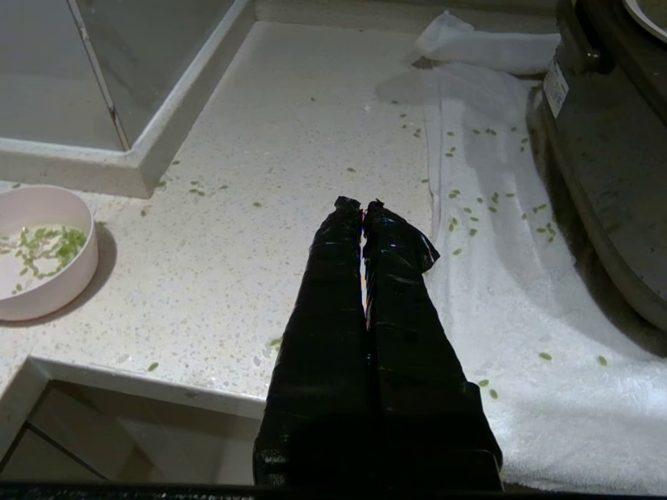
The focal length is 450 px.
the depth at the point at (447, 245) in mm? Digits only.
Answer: 408
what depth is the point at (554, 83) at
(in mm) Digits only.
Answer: 429
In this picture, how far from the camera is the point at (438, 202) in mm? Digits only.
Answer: 446
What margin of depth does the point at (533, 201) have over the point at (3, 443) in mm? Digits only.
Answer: 140
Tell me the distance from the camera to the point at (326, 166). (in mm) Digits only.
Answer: 479
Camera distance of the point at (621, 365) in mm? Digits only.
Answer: 339
